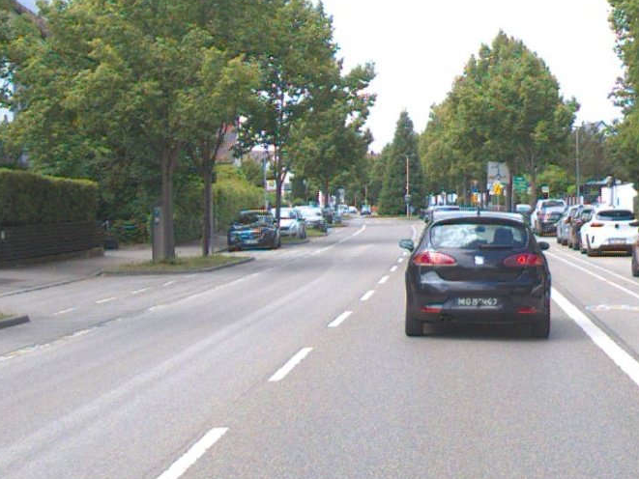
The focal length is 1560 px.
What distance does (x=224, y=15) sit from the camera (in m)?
41.1

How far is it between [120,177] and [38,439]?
5816 centimetres

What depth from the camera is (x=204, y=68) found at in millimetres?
39797

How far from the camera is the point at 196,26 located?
1625 inches

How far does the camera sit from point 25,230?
42.1m

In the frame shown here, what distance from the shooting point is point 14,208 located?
40.7 metres

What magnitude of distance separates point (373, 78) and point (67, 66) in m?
30.0

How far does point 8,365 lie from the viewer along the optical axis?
16549 mm

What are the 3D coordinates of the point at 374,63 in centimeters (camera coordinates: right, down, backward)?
(247, -758, -7045)

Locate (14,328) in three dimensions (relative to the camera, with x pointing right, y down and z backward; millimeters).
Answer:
(-4236, 1191, -22522)

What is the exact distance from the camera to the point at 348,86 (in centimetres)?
7020

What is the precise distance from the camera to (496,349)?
1673 centimetres

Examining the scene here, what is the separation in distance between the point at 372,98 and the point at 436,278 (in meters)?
52.8

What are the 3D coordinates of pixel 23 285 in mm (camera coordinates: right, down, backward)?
(-6219, 929, -34151)

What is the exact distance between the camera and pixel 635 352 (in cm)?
1628
